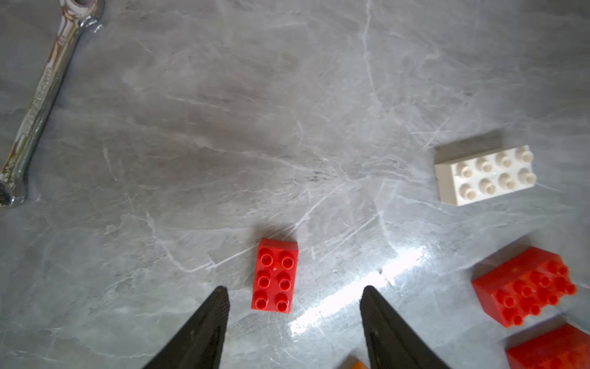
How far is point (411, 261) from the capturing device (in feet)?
0.606

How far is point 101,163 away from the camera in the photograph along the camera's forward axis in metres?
0.172

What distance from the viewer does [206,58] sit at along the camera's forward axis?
16.9cm

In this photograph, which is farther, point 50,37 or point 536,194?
point 536,194

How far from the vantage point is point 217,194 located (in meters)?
0.176

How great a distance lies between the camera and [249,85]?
172mm

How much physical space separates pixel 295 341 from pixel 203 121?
196mm

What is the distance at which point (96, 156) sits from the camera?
171mm

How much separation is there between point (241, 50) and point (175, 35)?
5.4 centimetres

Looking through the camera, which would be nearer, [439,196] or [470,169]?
[470,169]

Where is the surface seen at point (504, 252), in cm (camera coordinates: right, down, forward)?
(19.0, 5.9, 18.7)

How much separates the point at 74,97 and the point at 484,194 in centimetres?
33.5

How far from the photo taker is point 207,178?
17.5 cm

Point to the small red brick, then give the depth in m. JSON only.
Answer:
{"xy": [275, 275], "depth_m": 0.164}

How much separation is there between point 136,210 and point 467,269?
294 mm

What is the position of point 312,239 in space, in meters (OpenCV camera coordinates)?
(0.017, 0.046, 0.181)

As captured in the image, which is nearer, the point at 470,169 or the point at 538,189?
the point at 470,169

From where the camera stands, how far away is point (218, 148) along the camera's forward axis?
0.571ft
